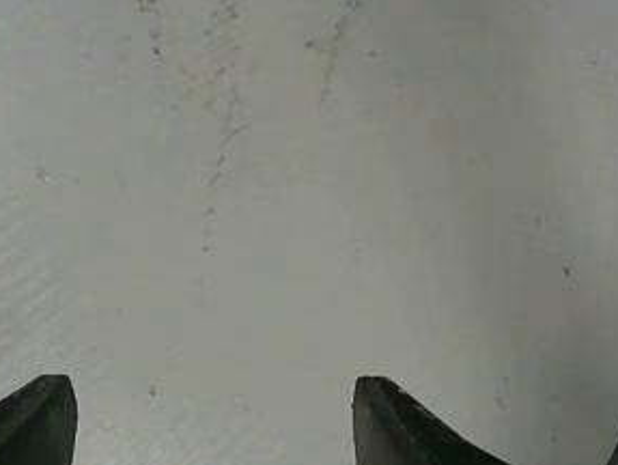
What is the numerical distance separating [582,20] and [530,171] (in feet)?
0.402

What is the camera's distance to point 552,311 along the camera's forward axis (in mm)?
387

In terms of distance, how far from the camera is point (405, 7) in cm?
34.9

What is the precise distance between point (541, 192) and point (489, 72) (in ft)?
0.200

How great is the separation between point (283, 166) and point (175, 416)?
3.66 inches

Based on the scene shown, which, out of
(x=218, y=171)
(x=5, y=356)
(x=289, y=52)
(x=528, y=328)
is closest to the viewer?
(x=5, y=356)

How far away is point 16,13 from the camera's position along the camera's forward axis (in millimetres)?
216

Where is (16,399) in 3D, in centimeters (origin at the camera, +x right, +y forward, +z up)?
(-4.5, 12.4, -2.6)

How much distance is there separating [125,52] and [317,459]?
0.136 m

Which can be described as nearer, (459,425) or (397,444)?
(397,444)

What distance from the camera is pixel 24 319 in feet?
0.652

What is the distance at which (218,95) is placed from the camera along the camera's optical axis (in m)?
0.263

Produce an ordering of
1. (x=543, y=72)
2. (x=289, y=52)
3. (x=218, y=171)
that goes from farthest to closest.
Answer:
(x=543, y=72) > (x=289, y=52) > (x=218, y=171)

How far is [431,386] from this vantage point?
1.020ft

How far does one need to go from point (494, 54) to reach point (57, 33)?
0.750 ft

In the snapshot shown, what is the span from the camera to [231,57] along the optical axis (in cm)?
27.1

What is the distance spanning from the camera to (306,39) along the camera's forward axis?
0.300 meters

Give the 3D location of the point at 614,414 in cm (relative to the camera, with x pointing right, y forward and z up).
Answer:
(14.7, 41.1, -8.8)

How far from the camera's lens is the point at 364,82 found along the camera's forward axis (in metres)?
0.319

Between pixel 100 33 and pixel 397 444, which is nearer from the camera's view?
pixel 397 444

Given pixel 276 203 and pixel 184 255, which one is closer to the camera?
pixel 184 255

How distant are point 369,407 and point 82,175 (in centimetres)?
12.0

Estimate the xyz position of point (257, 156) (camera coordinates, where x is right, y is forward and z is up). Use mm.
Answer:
(-17, 270, 24)
